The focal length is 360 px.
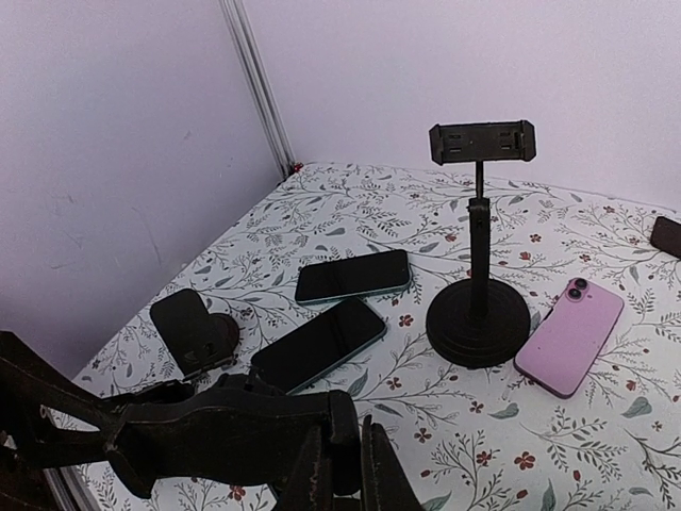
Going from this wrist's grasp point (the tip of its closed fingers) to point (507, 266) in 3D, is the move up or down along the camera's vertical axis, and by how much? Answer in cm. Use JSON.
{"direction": "up", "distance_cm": 3.6}

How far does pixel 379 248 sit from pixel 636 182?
0.414 meters

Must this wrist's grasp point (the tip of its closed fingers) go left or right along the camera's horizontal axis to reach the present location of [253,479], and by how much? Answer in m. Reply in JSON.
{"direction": "left", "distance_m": 0.030}

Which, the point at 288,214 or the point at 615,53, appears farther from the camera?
the point at 288,214

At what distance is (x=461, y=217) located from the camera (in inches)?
19.91

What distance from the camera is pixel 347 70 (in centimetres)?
59.4

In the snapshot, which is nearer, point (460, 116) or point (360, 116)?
point (460, 116)

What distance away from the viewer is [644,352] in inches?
10.45

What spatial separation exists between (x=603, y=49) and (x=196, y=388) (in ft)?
2.203

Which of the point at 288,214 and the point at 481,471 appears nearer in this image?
the point at 481,471

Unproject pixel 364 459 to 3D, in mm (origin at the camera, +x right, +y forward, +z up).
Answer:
(5, 75, -48)

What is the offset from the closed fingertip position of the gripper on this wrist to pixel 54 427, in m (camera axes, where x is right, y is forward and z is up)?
(-0.137, 0.027, -0.030)

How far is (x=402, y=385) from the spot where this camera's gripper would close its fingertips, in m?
0.255

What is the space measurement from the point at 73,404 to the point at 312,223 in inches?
19.75

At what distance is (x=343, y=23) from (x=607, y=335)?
593 millimetres

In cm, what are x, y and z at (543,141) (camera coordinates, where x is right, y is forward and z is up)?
(30.7, 47.7, 17.1)

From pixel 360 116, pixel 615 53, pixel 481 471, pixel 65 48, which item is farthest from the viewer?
pixel 360 116

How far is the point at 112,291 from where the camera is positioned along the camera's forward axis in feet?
1.794

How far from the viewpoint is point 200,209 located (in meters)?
0.674

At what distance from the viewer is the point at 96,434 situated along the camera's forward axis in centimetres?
11.7

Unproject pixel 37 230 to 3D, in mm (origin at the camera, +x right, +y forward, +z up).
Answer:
(-467, 421, 35)

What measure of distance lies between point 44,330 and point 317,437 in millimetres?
606

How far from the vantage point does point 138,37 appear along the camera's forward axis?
0.479 metres

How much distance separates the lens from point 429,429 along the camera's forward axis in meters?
0.288

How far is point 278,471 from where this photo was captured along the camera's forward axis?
9.8 cm

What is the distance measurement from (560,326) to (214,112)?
675 millimetres

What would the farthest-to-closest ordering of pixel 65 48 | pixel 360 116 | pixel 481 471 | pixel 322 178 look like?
pixel 322 178 → pixel 360 116 → pixel 65 48 → pixel 481 471
